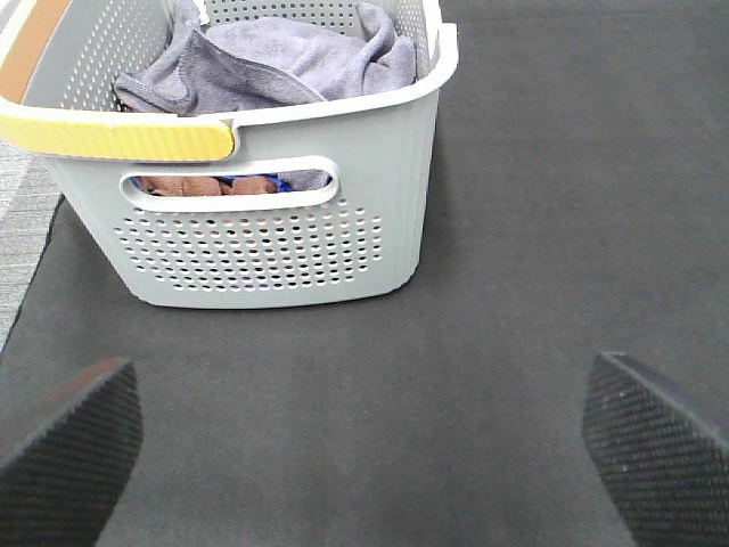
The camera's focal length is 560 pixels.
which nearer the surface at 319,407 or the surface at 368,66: surface at 319,407
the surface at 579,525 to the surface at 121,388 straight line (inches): 12.1
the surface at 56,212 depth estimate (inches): 20.0
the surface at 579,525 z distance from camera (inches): 12.9
